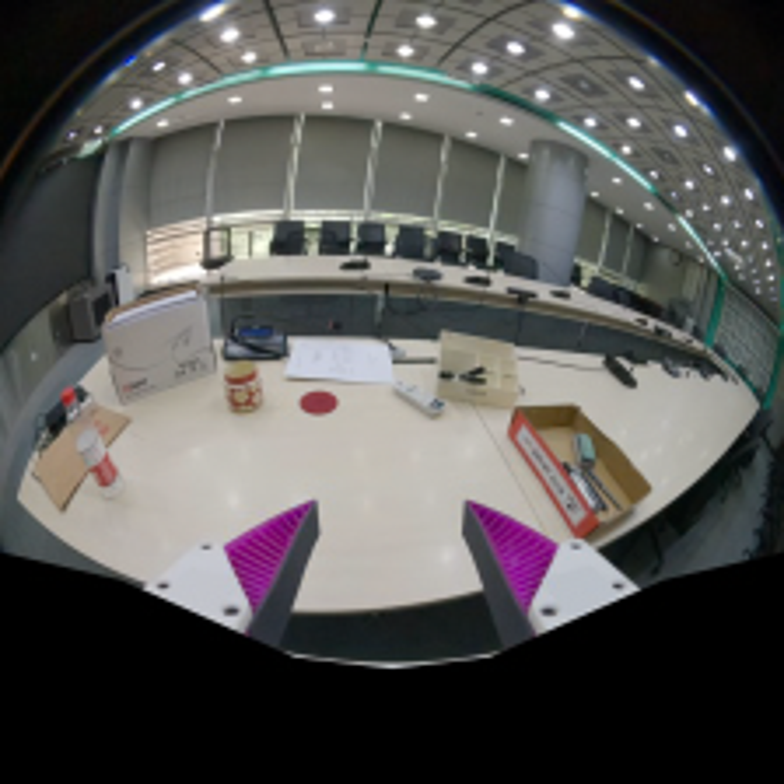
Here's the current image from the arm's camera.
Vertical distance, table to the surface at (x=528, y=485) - 0.0 inches
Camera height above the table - 16.7 inches
